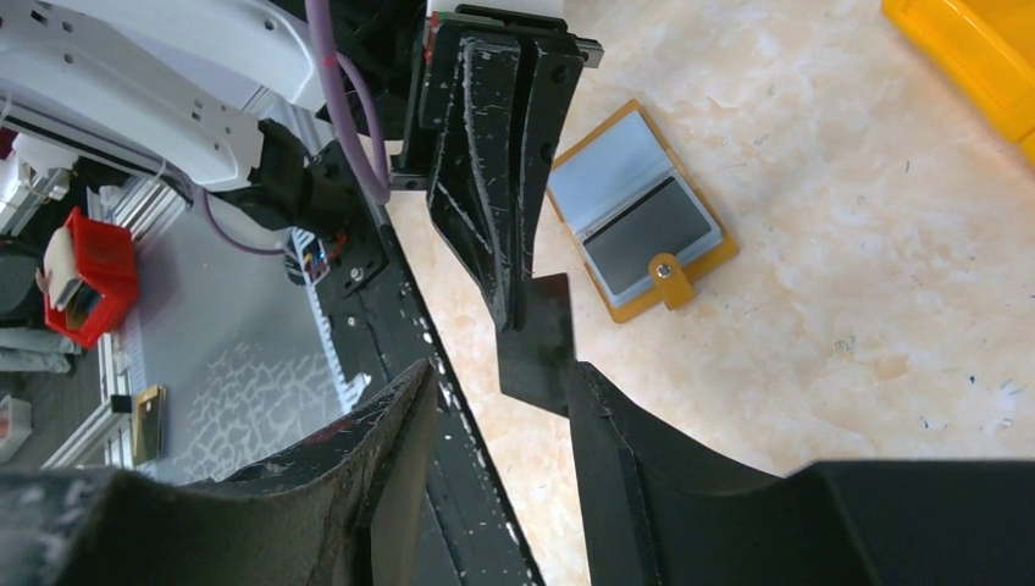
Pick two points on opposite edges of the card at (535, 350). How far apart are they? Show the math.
Real span ≈ 5.3 cm
Edges: (530, 279), (540, 407)
Span in pixels = sqrt((540 - 530)^2 + (407 - 279)^2) = 128 px
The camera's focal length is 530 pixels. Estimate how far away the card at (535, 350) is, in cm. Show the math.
Depth = focal length * real span / span in pixels = 530 * 5.3 / 128 = 21.9 cm
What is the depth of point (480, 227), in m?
0.244
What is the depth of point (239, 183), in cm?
45.4
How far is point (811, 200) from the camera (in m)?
0.353
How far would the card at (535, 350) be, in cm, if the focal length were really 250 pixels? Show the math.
Depth = focal length * real span / span in pixels = 250 * 5.3 / 128 = 10.4 cm
